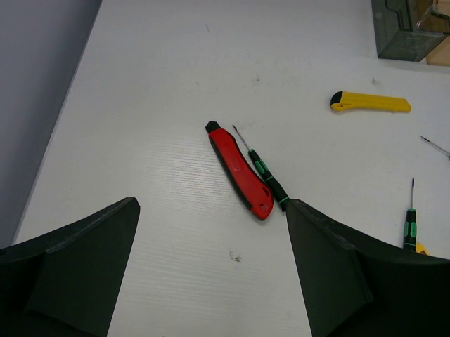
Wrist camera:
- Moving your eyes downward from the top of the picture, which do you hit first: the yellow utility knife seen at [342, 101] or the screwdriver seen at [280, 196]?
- the yellow utility knife
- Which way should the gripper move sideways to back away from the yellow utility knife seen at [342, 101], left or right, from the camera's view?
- left
